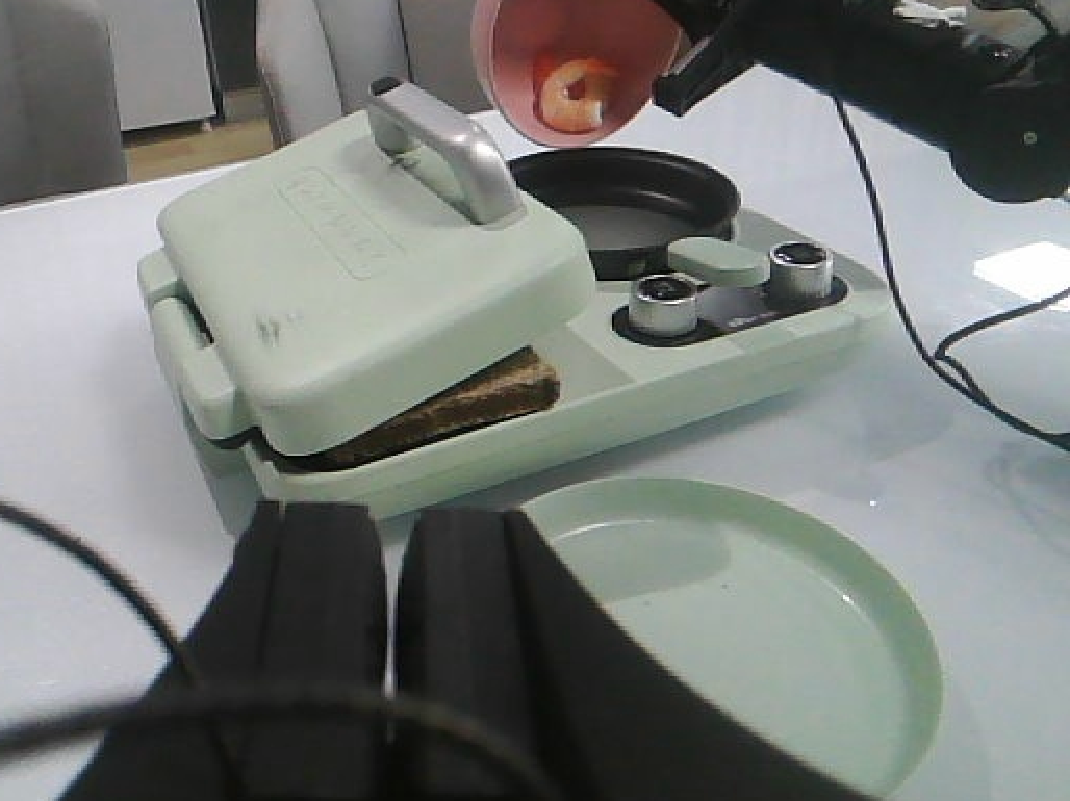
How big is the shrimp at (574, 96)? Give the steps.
Actual span ≈ 4.4 cm
Edge pixels: (573, 132), (576, 59)
Span in pixels = sqrt((576 - 573)^2 + (132 - 59)^2) = 73 px
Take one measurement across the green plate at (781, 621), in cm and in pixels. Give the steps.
Actual span ≈ 16.7 cm
Edge pixels: (577, 485), (936, 724)
Span in pixels = sqrt((936 - 577)^2 + (724 - 485)^2) = 431 px
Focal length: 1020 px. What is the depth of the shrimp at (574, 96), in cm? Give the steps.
Distance from the camera = focal length * actual span / span in pixels = 1020 * 4.4 / 73 = 61.5 cm
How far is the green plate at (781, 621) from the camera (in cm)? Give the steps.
Distance from the camera = focal length * actual span / span in pixels = 1020 * 16.7 / 431 = 39.5 cm
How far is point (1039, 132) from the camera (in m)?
0.45
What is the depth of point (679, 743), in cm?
7.1
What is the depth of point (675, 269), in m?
0.52
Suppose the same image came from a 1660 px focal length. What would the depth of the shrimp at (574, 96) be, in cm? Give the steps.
Distance from the camera = focal length * actual span / span in pixels = 1660 * 4.4 / 73 = 100.1 cm
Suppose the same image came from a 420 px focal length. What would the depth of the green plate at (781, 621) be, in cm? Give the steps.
Distance from the camera = focal length * actual span / span in pixels = 420 * 16.7 / 431 = 16.3 cm
